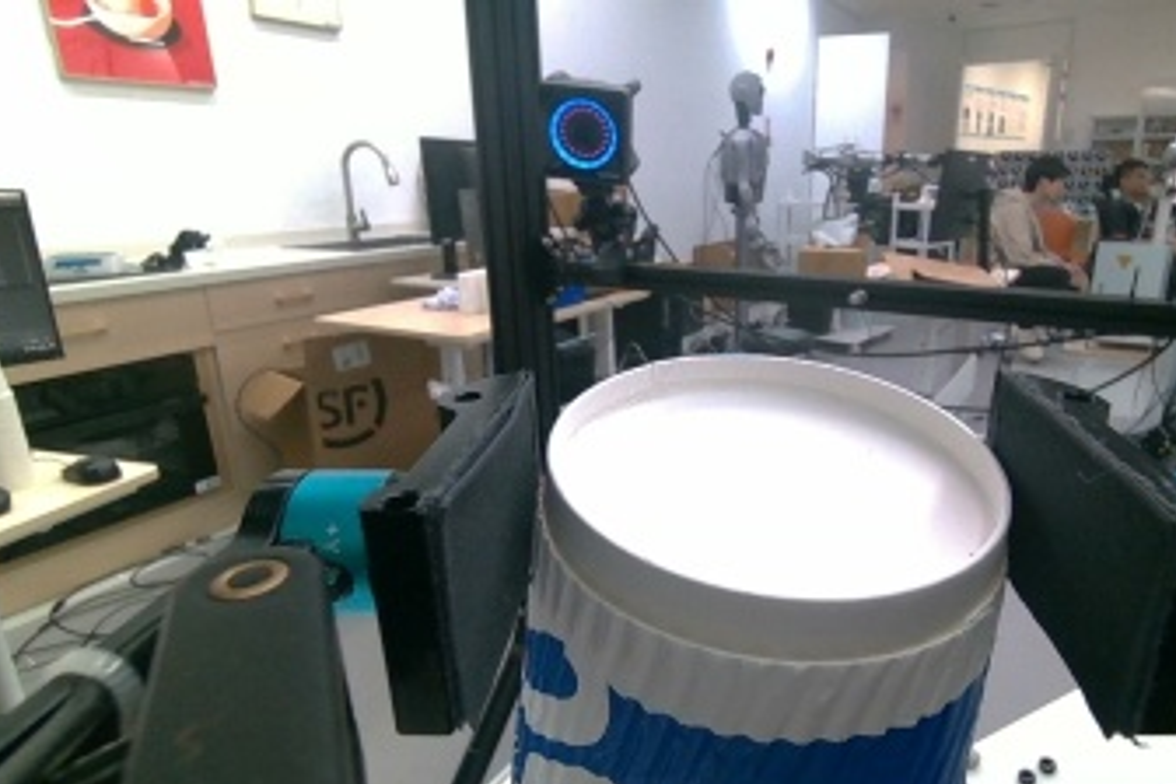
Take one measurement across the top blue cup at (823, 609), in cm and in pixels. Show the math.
Actual span ≈ 5.3 cm
Edges: (529, 589), (997, 622)
Span in pixels = √((997 − 529)² + (622 − 589)²) = 469 px
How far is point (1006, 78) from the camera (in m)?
4.667
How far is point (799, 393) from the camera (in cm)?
12.1
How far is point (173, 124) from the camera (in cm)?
251.0
